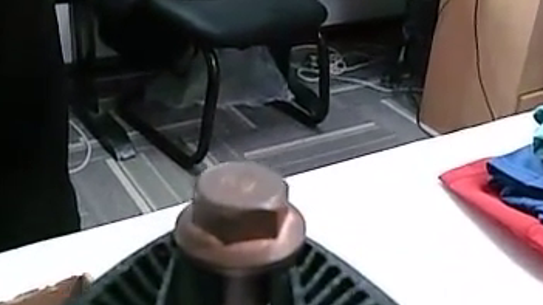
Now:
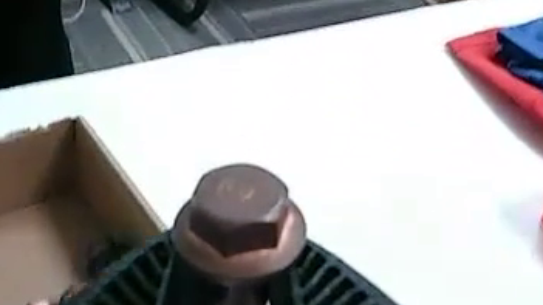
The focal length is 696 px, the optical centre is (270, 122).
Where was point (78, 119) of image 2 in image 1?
[84, 276]
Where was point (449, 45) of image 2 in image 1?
[442, 178]
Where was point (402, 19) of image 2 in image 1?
[397, 154]
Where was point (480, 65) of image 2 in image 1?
[473, 196]
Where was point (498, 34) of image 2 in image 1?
[488, 164]
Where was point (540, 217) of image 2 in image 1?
out of view
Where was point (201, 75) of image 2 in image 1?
hidden
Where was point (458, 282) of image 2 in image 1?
out of view
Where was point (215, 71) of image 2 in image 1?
hidden
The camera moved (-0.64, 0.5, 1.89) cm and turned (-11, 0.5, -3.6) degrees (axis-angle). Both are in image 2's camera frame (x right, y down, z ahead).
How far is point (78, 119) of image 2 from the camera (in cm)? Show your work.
Match in image 1: (84, 276)
Lens distortion: small
Without the rotation = (84, 276) rotated by (11, -0.5, 3.6) degrees = (77, 128)
Shift in y = 128 - 119 = 9 px, too small to triangulate
Estimated depth: about 36.8 cm
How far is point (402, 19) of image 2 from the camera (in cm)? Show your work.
Match in image 1: (397, 154)
Lens distortion: small
Without the rotation = (397, 154) rotated by (11, -0.5, 3.6) degrees = (394, 28)
Shift in y = 28 - 19 = 9 px, too small to triangulate
Estimated depth: about 59.5 cm
